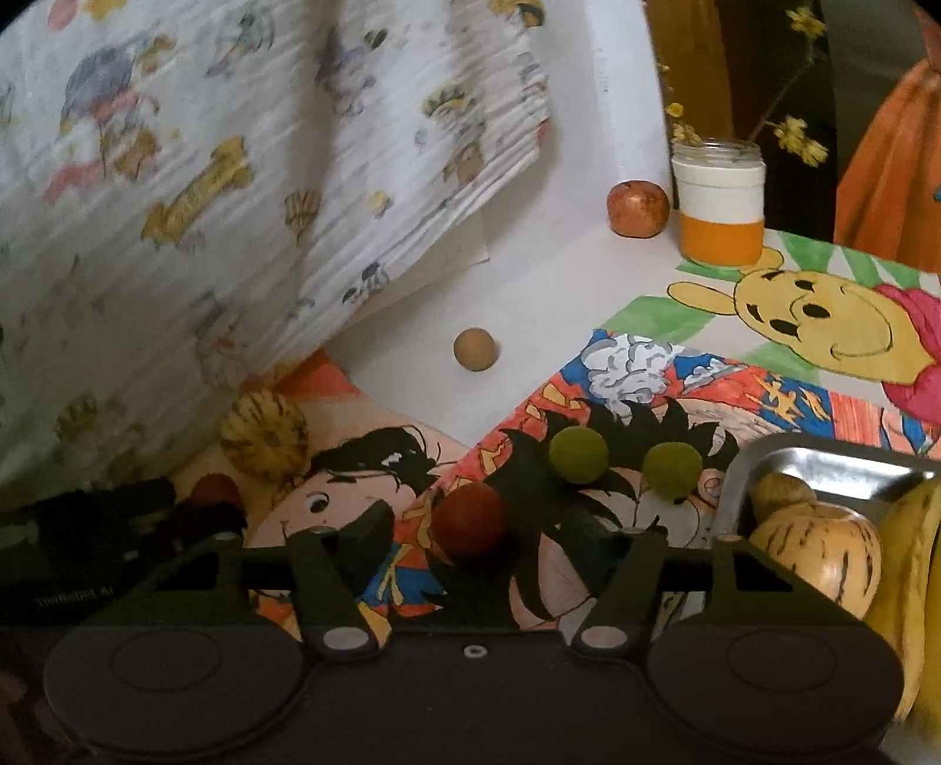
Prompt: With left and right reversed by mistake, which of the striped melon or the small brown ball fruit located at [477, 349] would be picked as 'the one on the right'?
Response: The small brown ball fruit

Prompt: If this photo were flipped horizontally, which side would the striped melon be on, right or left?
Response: Left

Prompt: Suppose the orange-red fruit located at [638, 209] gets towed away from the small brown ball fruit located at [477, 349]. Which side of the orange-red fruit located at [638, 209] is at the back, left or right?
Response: Left

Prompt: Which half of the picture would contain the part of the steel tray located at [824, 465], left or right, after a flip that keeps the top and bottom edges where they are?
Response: Left

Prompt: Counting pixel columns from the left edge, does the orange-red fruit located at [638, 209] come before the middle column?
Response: No

